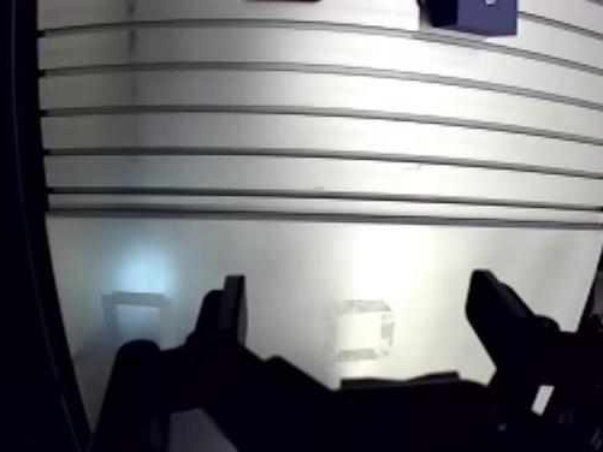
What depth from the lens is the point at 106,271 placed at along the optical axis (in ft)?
1.816

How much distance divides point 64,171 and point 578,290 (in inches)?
29.83

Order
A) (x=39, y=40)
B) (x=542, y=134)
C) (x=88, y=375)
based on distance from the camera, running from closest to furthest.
(x=39, y=40) < (x=542, y=134) < (x=88, y=375)

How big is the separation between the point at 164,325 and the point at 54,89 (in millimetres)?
336

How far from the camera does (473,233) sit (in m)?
0.578

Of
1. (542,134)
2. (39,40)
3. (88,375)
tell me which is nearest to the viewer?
(39,40)

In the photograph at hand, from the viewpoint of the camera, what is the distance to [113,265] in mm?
552

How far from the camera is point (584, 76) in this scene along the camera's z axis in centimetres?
52.3

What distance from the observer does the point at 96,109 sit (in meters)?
0.500

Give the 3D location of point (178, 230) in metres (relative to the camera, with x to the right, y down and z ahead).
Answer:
(-0.147, 0.005, 0.542)

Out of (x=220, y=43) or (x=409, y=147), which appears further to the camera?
(x=409, y=147)

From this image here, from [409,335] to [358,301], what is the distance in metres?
0.101

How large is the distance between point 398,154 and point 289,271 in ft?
0.644

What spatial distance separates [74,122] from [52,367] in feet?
1.207

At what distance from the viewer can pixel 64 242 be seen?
0.535 m

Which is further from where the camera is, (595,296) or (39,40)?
(595,296)

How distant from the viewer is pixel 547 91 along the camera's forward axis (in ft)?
1.735

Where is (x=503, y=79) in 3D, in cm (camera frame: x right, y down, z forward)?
(25.5, -18.3, 52.0)

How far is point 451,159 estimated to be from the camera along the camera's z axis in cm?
55.6

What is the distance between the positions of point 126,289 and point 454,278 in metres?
0.434

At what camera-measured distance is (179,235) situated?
54.5 cm

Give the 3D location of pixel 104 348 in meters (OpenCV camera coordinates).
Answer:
(-0.278, 0.173, 0.595)
